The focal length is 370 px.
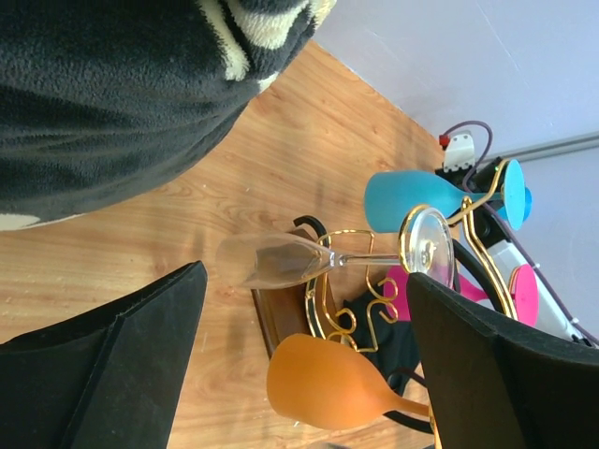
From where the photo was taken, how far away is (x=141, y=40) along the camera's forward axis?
0.318ft

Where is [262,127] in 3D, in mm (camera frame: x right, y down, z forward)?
(-61, -143, 521)

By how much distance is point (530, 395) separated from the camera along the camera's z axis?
66 millimetres

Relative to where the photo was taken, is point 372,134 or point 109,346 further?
point 372,134

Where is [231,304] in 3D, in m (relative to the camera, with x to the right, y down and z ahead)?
(-0.092, 0.096, 0.456)

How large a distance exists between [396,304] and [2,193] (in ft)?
1.418

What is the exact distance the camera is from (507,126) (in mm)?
843

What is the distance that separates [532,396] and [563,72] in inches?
30.88

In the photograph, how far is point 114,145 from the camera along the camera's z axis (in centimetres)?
15.7

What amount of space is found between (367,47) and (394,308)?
442 mm

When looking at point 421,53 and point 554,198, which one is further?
point 554,198

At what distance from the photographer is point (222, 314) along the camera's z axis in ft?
1.460

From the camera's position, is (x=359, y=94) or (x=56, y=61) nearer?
(x=56, y=61)

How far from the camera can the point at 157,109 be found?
0.415ft

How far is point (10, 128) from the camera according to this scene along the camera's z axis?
114mm

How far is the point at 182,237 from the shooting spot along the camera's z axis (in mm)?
419

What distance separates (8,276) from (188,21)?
0.314 m

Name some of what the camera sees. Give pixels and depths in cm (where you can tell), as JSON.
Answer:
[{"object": "clear glass", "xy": [282, 259]}, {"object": "rack", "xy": [328, 309], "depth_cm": 53.8}]
